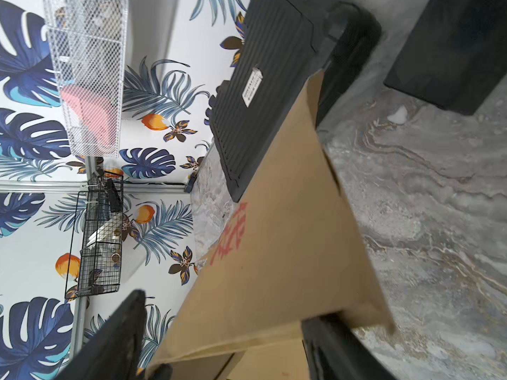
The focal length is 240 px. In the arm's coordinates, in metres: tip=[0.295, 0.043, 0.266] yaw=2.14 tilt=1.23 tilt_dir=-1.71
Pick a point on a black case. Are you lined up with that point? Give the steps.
Black case: pixel (308, 31)
Spot straight below the gripper: (502, 262)
Offset right in the picture ≈ -0.115 m
Offset up in the picture ≈ 0.268 m
Picture right, in the arm's axes = (cos(yaw), sin(yaw)) = (cos(2.14), sin(2.14)) = (-0.539, 0.842)
Picture up, in the arm's axes = (-sin(yaw), cos(yaw)) = (-0.842, -0.539)
Move = offset right × picture right + offset up × picture up = -0.115 × (-0.539, 0.842) + 0.268 × (-0.842, -0.539) = (-0.164, -0.241) m
Goal = tip + move = (0.295, 0.043) + (-0.164, -0.241) = (0.131, -0.198) m
Distance to move = √((-0.164)² + (-0.241)²) = 0.292 m
Lined up (within 0.02 m)? 0.292 ≥ 0.02, so no
